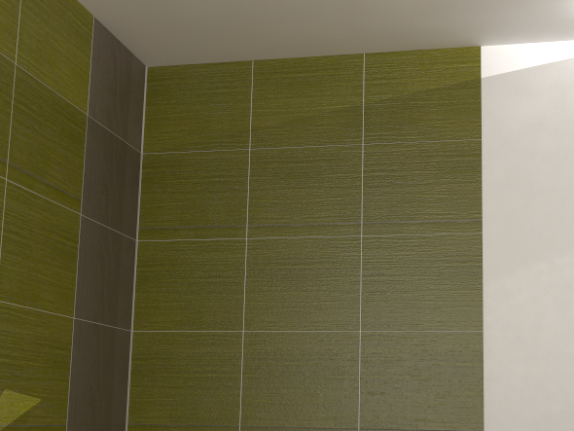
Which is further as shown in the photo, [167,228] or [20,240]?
[167,228]

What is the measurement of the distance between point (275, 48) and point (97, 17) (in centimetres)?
77

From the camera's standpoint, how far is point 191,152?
13.3 ft

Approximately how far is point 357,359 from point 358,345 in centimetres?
6

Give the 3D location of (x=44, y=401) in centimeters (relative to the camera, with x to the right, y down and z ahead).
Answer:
(-89, 68, 318)

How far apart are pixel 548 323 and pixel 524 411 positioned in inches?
14.6

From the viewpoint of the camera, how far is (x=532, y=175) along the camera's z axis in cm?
362

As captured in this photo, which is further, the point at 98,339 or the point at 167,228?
the point at 167,228

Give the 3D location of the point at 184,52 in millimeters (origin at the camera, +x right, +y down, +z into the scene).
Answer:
(-461, -736, 4012)

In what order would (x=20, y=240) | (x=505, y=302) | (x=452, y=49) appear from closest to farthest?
(x=20, y=240)
(x=505, y=302)
(x=452, y=49)

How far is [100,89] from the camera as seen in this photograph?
373cm

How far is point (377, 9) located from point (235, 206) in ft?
3.51

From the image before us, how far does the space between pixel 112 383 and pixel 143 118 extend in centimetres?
125

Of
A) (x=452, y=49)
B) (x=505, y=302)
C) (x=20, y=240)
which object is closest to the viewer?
(x=20, y=240)

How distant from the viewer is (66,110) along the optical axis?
3440 mm

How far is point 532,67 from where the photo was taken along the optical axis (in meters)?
3.73

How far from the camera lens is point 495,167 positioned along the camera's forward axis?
3.67 m

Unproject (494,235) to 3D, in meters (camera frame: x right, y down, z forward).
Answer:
(0.88, 0.09, 3.60)

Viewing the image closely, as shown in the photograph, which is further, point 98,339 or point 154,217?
point 154,217

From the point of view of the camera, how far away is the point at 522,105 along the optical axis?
3.70 meters

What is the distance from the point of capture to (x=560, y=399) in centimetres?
338

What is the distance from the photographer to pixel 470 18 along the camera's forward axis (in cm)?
356

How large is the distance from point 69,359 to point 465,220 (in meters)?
1.71
